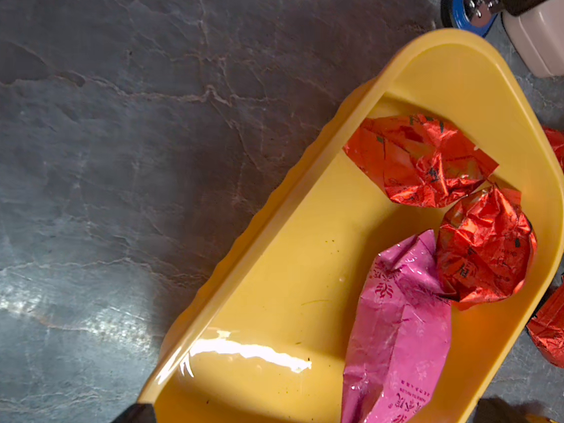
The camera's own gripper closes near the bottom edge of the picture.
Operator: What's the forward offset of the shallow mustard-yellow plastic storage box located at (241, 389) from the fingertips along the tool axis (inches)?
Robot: 3.1 in
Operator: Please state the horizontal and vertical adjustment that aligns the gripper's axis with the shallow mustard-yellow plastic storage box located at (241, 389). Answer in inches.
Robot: 1.8 in to the left / 3.4 in down
